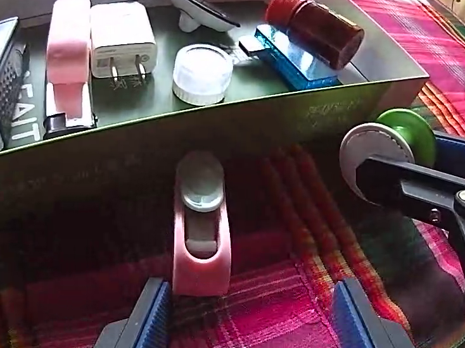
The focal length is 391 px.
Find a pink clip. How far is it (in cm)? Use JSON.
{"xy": [201, 229], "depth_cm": 12.6}
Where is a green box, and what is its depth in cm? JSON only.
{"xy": [149, 162], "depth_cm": 14.0}
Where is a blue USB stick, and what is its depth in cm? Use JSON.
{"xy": [295, 57], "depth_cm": 20.3}
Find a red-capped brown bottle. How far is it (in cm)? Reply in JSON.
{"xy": [314, 23], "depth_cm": 21.4}
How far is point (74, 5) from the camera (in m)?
0.153
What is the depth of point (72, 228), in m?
0.132
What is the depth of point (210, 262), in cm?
11.7
